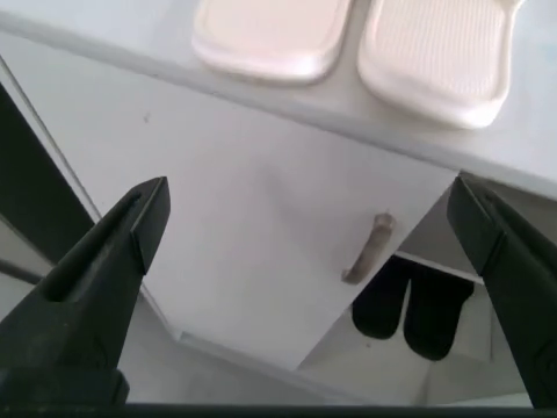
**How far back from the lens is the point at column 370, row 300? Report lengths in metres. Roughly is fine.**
The depth is 0.60 metres.

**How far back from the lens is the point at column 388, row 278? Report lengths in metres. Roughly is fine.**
The depth is 0.62 metres.

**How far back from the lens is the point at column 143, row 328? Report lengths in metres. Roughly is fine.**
The depth is 0.87 metres.

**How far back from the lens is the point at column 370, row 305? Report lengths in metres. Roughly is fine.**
The depth is 0.59 metres.

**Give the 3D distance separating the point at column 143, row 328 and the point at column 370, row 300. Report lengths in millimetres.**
Around 543 millimetres, point to point.

